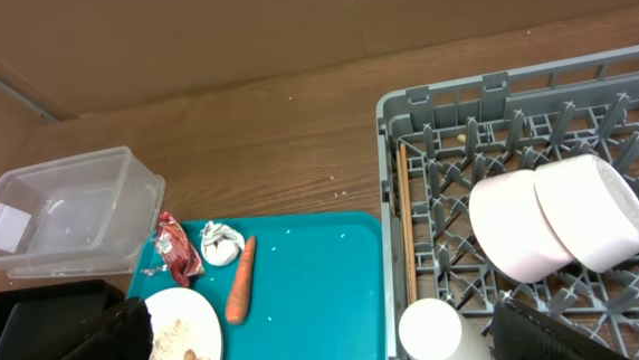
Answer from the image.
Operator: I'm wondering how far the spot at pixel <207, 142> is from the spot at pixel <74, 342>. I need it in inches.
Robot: Approximately 26.7 in.
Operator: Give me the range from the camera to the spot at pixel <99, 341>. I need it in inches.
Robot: Approximately 2.9 in.
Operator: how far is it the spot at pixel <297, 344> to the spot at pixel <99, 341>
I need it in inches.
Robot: Approximately 16.7 in.
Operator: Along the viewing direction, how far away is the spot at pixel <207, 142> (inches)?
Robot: Approximately 28.1 in.
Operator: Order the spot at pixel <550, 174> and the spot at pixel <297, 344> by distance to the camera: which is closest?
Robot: The spot at pixel <550, 174>.
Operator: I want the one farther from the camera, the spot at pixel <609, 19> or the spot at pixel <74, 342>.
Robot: The spot at pixel <609, 19>.
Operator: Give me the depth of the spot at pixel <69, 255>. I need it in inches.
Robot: Approximately 21.7 in.
